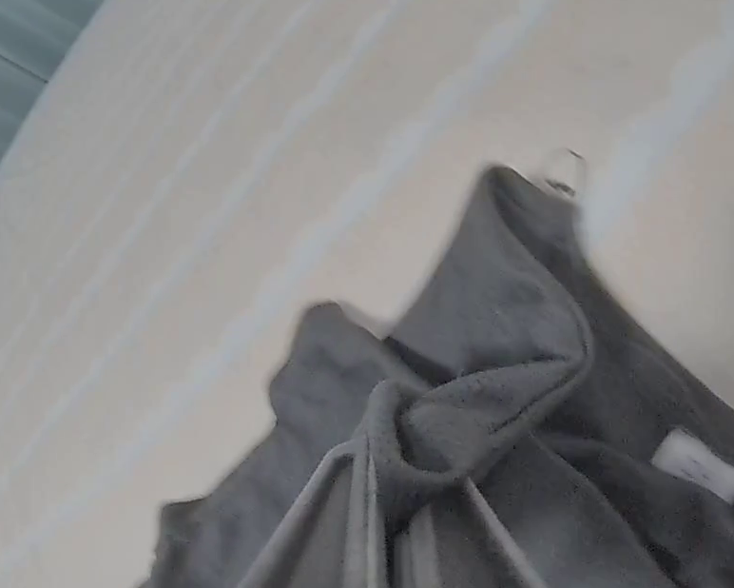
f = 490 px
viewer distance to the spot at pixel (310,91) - 24.7 centimeters.
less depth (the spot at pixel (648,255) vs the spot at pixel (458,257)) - The spot at pixel (648,255).
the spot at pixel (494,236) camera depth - 14.0 centimeters.
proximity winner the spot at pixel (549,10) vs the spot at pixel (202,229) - The spot at pixel (549,10).
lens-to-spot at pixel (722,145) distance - 11.5 centimeters.
